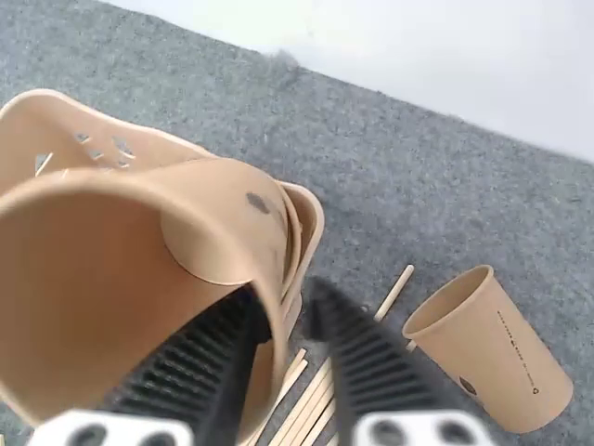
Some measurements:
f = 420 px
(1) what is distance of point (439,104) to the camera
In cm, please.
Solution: Roughly 38.3 centimeters
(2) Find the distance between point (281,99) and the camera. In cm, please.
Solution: Roughly 38.5 centimeters
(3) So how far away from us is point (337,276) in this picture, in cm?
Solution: Roughly 32.2 centimeters
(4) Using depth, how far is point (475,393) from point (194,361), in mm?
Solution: Roughly 229 millimeters
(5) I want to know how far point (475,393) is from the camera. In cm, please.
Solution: Roughly 26.4 centimeters
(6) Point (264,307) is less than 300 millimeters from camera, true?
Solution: Yes
